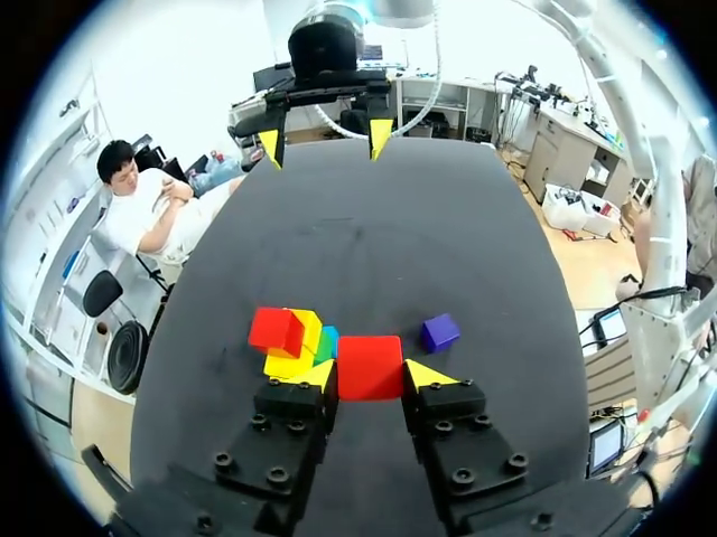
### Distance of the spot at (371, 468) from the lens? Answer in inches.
7.1 in.

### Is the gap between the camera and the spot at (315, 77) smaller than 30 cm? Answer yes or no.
Yes.

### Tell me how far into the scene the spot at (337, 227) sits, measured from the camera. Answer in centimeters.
38.4 cm.

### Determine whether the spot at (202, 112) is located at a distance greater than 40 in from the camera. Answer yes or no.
Yes.

